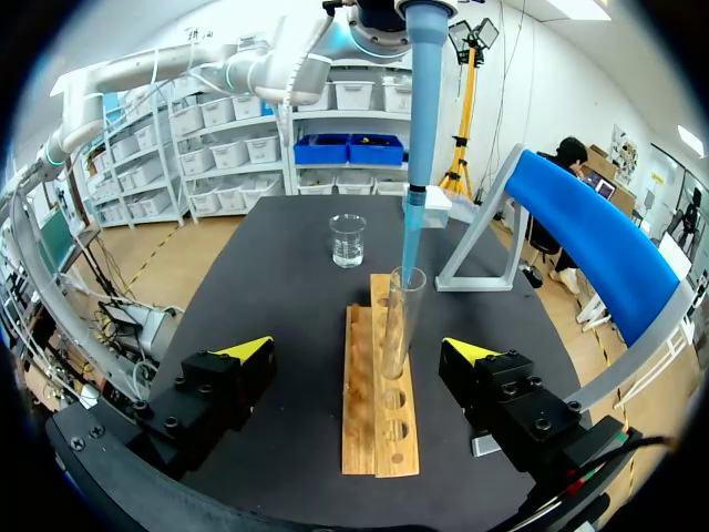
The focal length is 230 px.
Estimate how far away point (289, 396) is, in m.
0.251
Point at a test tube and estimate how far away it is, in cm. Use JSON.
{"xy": [404, 298], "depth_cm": 12.5}
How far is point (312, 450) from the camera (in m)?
0.196
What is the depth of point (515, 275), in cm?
42.8
